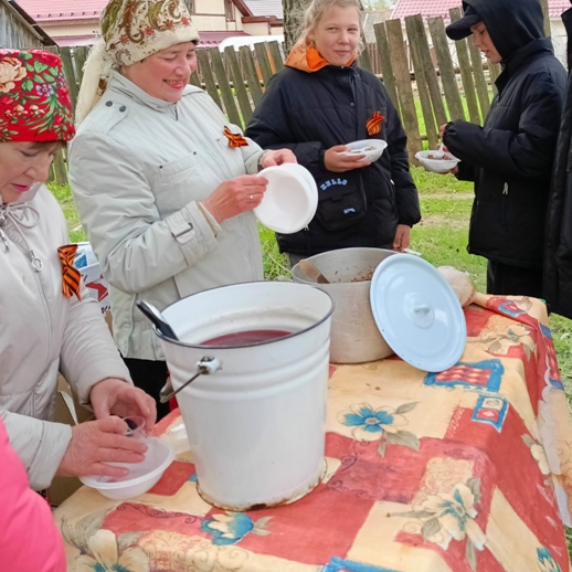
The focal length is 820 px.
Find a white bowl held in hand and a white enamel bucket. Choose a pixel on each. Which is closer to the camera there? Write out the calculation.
White bowl held in hand: at (135, 473), depth ≈ 113.4 cm
White enamel bucket: at (253, 390), depth ≈ 99.7 cm
Compare the depths: 99.7 < 113.4
Closer to the camera: white enamel bucket
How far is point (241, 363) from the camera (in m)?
0.980
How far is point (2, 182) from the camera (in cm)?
127.2
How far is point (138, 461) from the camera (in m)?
1.136
